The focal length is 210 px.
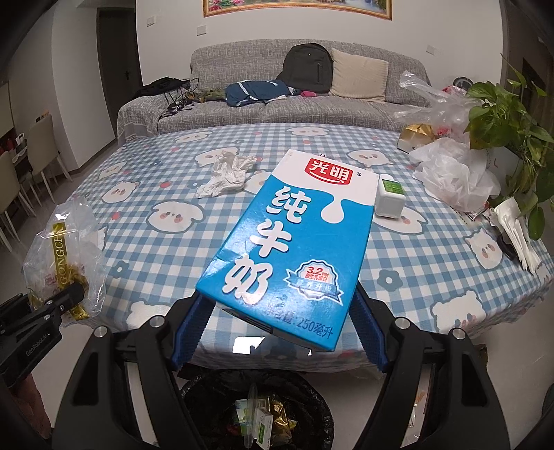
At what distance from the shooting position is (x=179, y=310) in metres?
0.081

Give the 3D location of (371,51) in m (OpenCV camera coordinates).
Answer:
(0.687, -1.336, 1.123)

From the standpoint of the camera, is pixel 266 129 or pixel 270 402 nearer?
pixel 270 402

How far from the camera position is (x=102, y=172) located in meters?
0.447

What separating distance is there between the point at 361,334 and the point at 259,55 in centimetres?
172.0

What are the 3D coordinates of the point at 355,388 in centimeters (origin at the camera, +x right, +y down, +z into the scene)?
(20.6, 46.3, 44.7)

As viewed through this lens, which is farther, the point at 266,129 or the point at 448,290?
the point at 266,129

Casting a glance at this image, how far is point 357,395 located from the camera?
431 millimetres

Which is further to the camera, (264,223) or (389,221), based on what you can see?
(389,221)

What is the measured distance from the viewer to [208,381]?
30.0cm

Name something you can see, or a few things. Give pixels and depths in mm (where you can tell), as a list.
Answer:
- green label [393,187]: 274 mm
- blue-and-white milk carton [291,242]: 97 mm
- beige cushion [358,76]: 1138 mm
- green leafy plant [509,118]
- gold box [415,133]: 421 mm
- black backpack [306,68]: 1162 mm

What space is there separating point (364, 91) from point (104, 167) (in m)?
1.515

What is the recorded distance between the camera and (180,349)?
0.064 metres

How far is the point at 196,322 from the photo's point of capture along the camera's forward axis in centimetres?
8.3

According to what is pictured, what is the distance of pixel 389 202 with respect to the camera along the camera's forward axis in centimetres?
26.8

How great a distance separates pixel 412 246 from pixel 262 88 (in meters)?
1.273

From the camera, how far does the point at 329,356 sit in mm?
169

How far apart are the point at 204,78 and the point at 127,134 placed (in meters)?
0.727
